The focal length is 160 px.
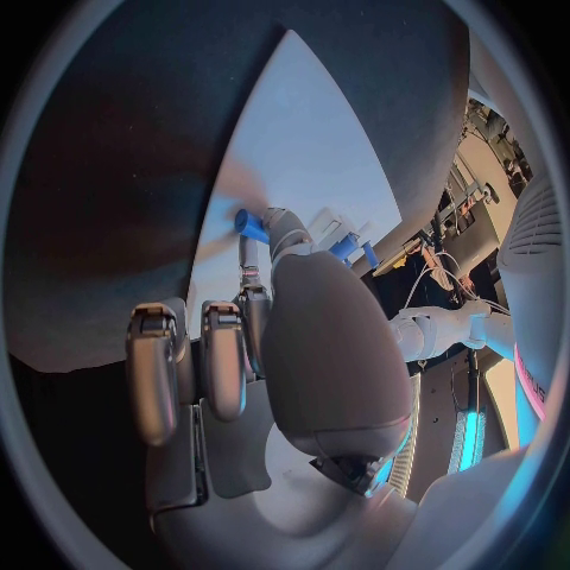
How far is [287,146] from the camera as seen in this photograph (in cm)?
8.3

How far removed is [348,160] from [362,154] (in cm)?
1.5

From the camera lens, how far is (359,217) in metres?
0.195

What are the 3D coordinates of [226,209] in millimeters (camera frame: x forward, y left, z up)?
(103, 37, 41)

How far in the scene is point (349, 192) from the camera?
0.144m

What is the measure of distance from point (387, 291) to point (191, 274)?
288.8cm

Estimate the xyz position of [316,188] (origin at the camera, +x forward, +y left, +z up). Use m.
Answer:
(0.122, -0.030, 0.064)

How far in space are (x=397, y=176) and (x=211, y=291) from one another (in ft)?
0.849

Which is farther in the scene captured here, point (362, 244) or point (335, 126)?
point (362, 244)

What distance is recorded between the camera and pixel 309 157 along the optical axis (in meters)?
0.095

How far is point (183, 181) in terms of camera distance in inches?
2.93

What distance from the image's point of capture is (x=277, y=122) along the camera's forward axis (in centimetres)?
6.9

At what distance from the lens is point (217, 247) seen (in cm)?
12.9

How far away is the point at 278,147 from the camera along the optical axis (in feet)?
0.268

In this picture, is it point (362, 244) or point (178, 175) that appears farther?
point (362, 244)

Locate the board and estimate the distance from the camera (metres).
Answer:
(309,143), 0.086 metres

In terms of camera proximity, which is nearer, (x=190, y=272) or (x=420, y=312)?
(x=190, y=272)

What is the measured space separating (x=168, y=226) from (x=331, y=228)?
14.8 cm
